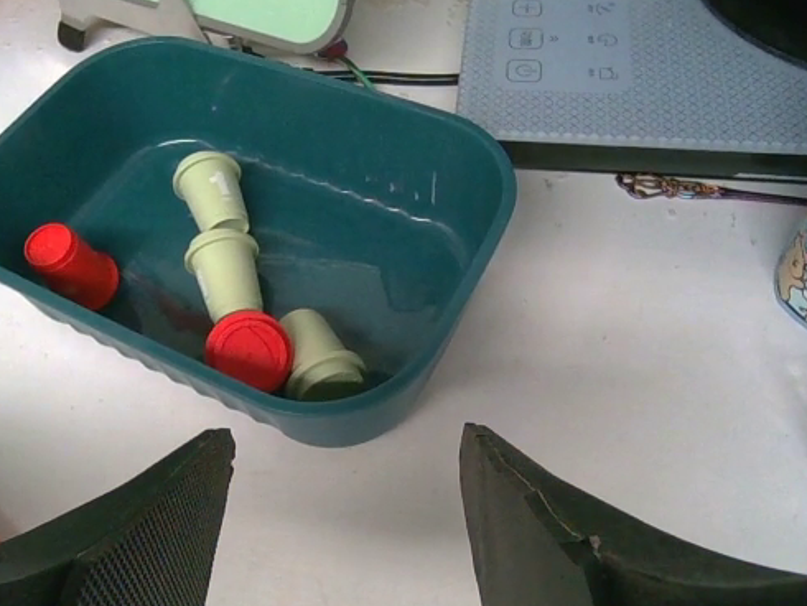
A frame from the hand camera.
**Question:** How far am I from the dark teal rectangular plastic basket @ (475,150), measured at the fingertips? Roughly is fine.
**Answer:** Distance is 0.19 metres.

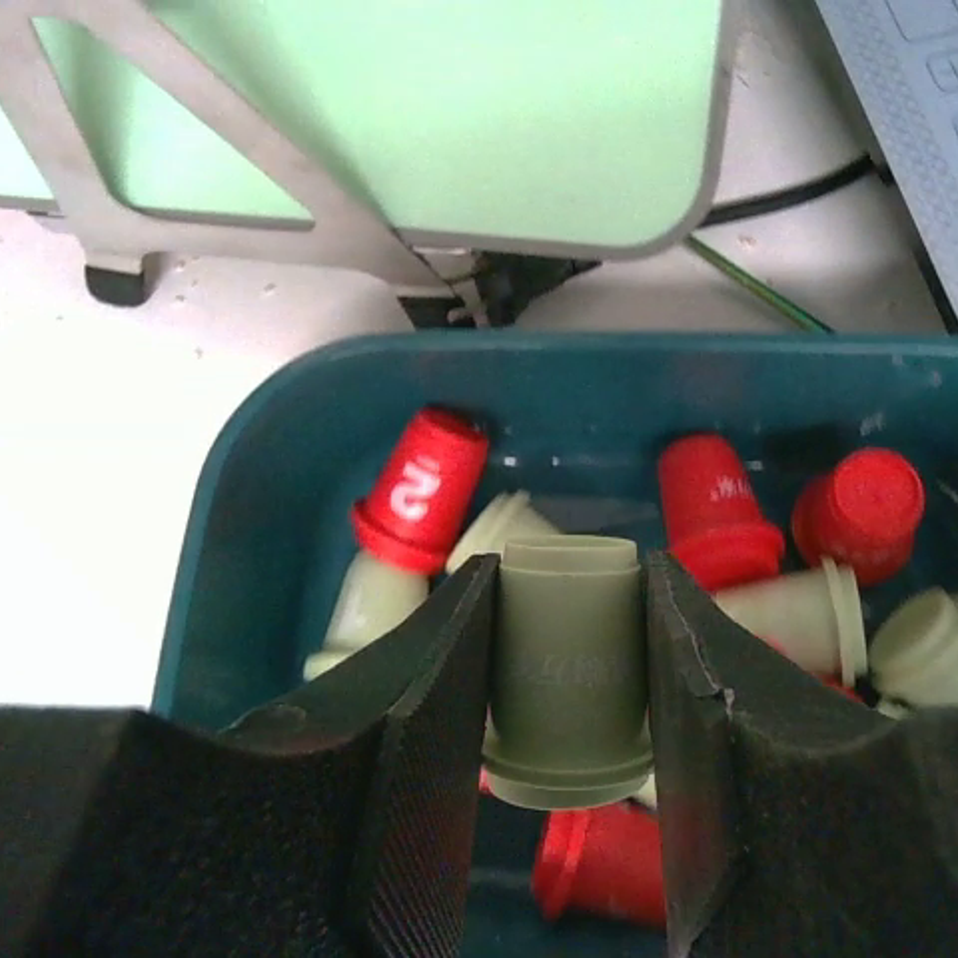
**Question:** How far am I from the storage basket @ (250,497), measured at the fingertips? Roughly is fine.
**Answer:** Distance is 0.11 metres.

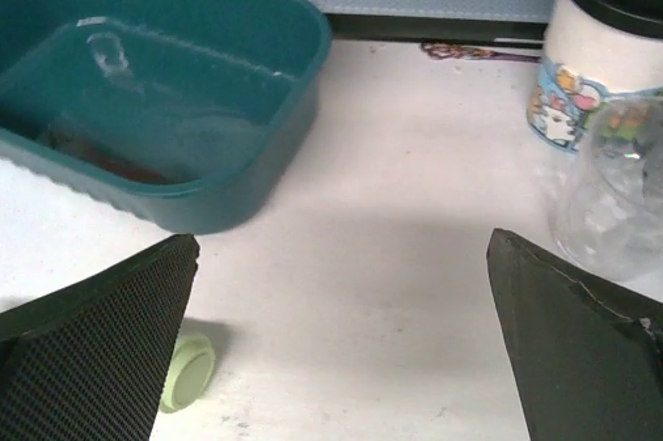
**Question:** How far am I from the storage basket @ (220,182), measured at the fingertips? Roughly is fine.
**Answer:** Distance is 0.11 metres.

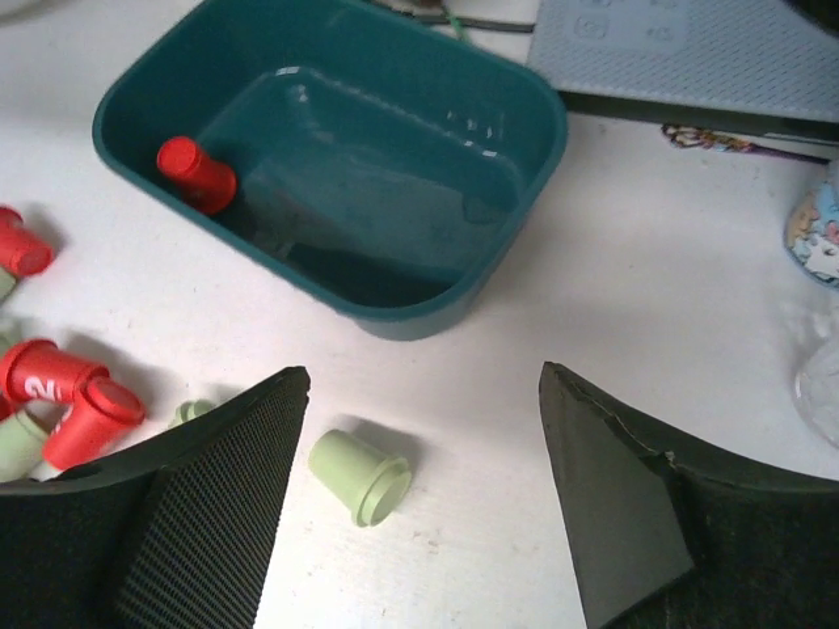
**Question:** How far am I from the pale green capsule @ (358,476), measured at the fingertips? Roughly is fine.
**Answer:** Distance is 0.10 metres.

